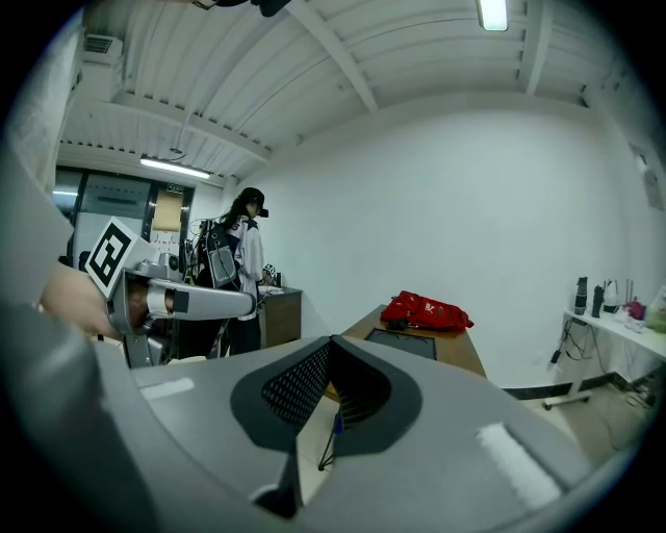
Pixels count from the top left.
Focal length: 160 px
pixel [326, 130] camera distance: 64in
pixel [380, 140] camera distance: 50in
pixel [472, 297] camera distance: 35in
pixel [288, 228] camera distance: 75in
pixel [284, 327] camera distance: 63in
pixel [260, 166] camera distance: 95in
